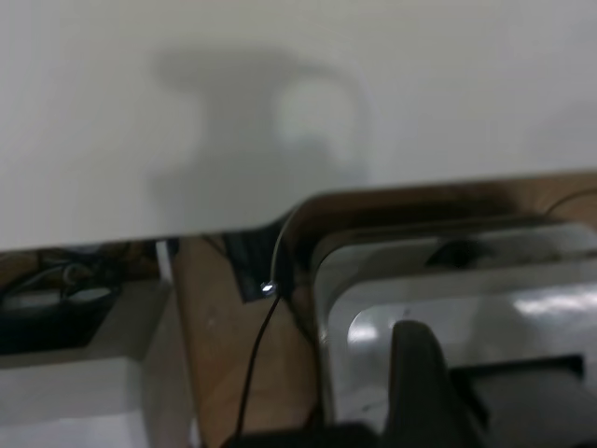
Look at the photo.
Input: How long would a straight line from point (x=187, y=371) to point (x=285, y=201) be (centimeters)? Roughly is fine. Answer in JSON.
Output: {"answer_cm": 103}
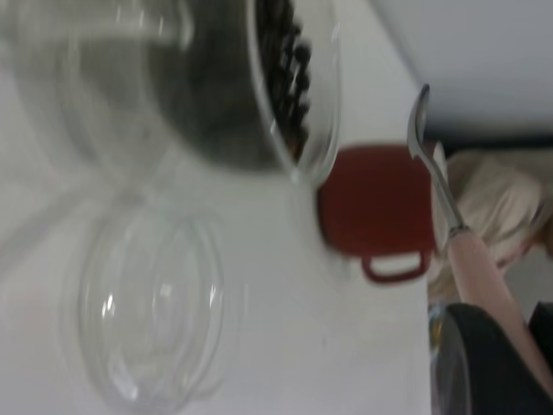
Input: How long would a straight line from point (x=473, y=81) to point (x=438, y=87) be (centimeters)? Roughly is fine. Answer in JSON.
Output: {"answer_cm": 5}
